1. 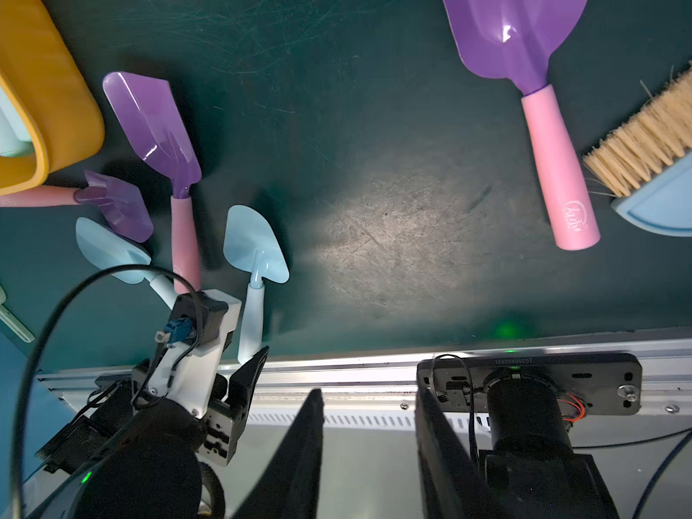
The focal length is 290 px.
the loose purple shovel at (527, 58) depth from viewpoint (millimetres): 173
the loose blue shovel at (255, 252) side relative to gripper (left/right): left
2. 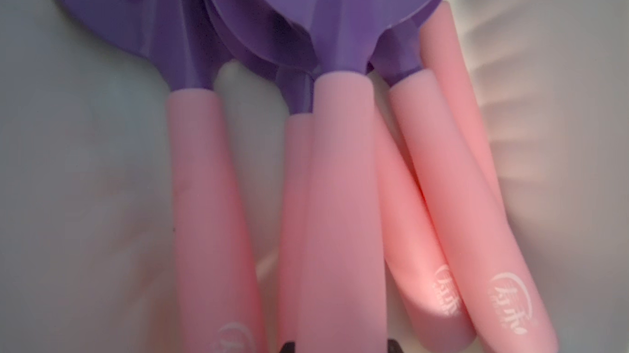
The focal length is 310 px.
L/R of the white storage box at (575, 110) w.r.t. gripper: right
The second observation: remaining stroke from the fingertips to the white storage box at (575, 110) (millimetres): 33
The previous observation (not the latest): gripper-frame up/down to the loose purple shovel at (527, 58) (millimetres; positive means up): 103
